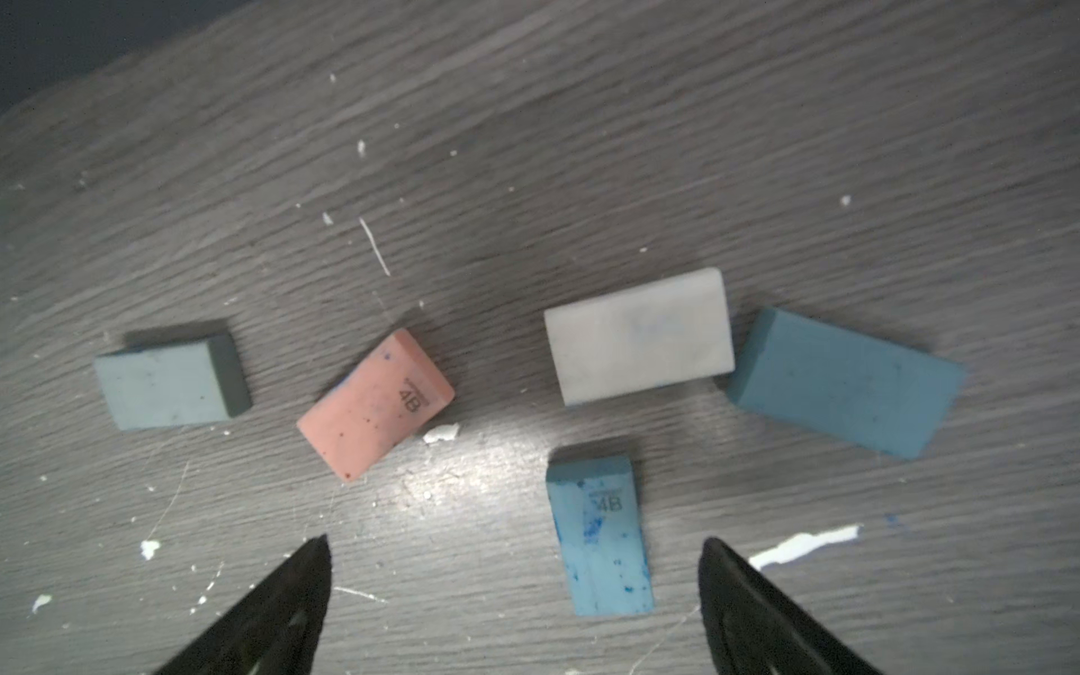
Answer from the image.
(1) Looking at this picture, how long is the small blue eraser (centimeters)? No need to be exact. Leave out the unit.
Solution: 5
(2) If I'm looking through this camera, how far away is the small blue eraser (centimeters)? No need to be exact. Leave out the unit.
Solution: 11
